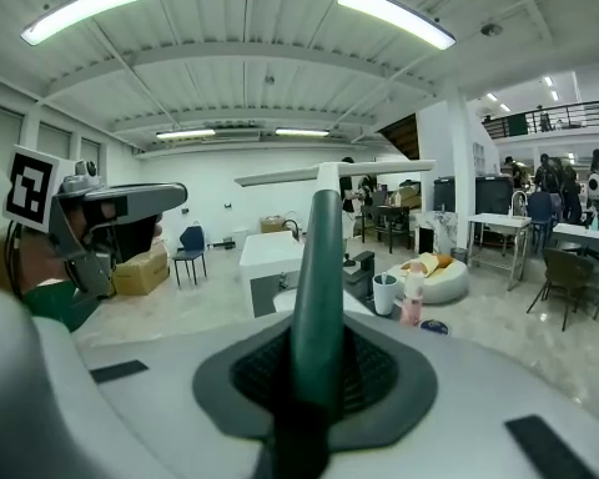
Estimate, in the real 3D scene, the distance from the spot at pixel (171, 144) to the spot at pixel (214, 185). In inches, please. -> 65.1 in
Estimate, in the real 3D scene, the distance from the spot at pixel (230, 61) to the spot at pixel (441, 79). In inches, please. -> 127.0 in
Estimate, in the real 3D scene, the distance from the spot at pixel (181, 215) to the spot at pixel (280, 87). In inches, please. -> 160.7 in
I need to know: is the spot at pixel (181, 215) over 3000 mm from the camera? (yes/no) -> yes
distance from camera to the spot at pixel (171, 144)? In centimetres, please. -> 425.1 cm
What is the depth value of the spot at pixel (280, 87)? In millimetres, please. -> 2551 mm
